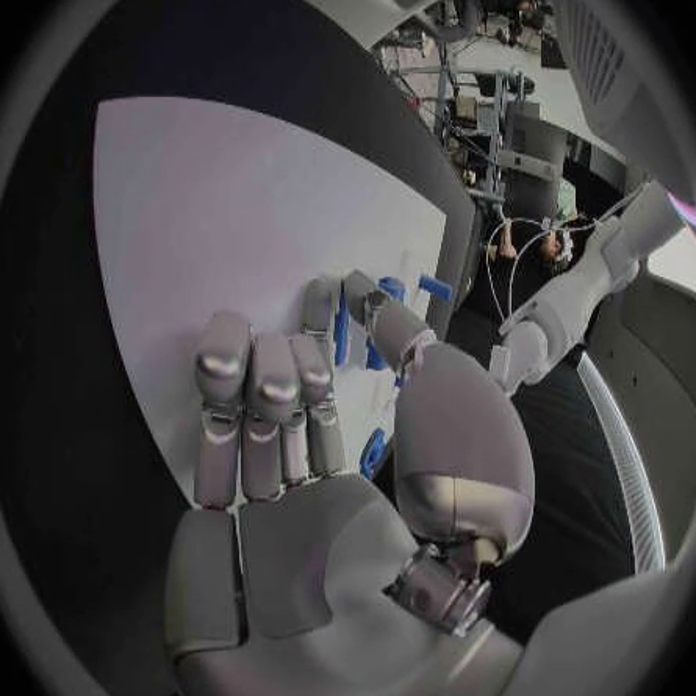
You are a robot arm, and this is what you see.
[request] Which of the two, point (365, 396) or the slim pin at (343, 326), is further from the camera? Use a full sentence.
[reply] In terms of distance to the camera, between point (365, 396) and the slim pin at (343, 326) the larger belongs to point (365, 396).
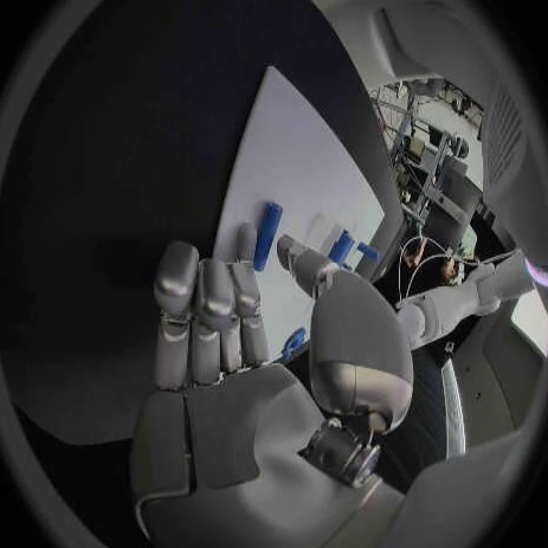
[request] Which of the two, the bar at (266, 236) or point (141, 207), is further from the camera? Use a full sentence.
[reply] In terms of distance to the camera, between the bar at (266, 236) and point (141, 207) the larger belongs to the bar at (266, 236).
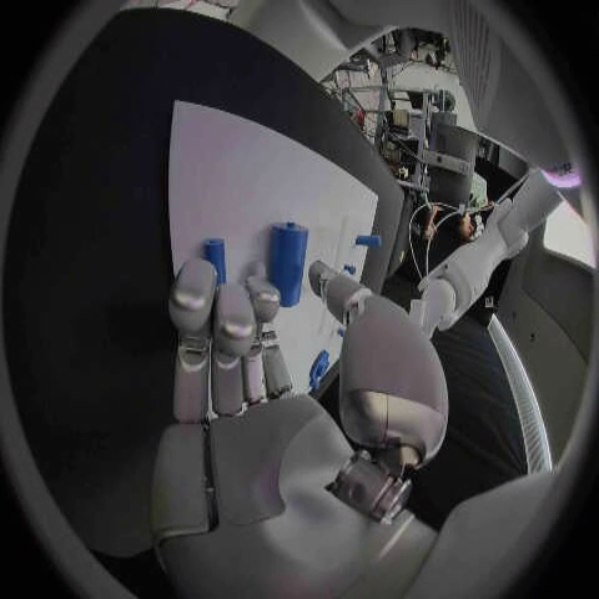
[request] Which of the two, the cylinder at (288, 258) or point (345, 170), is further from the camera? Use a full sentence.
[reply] In terms of distance to the camera, between the cylinder at (288, 258) and point (345, 170) the larger belongs to point (345, 170).
